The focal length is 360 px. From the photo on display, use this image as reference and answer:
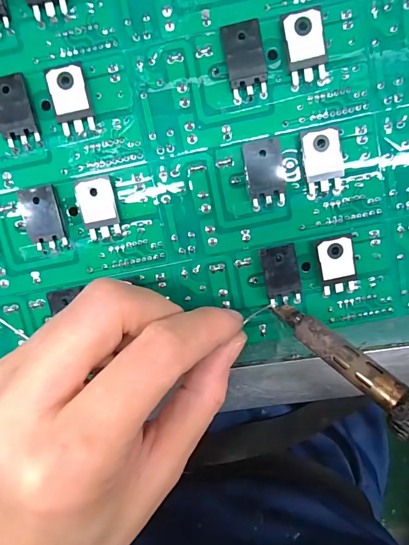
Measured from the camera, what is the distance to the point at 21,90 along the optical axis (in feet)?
0.463

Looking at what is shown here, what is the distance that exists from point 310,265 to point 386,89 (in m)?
0.077

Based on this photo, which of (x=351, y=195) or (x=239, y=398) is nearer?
(x=351, y=195)

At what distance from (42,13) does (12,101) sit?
0.036 metres

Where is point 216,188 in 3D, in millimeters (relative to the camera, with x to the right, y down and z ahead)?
(5, -36, 153)

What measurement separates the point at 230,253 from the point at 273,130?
0.054 m

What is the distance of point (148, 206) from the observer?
0.154 metres

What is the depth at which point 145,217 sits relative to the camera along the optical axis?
155 millimetres

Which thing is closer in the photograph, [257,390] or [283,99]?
[283,99]

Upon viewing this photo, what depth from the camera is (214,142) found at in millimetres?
150

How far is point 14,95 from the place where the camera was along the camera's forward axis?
14.1 cm

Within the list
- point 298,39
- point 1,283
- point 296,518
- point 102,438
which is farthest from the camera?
point 296,518

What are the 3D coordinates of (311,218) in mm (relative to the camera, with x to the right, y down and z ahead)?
(46, -23, 154)

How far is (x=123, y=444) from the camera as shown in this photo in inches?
3.82

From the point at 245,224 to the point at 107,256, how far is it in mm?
62

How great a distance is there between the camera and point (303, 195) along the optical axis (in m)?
0.152

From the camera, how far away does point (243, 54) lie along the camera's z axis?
0.455 feet

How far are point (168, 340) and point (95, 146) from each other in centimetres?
9.3

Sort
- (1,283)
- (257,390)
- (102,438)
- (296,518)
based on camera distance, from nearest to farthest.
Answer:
(102,438) < (1,283) < (257,390) < (296,518)

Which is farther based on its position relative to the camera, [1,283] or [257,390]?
[257,390]

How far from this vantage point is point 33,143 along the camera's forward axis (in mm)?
149

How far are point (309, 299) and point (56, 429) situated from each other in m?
0.113

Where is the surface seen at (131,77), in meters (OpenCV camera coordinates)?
(-0.030, -0.080, 0.146)
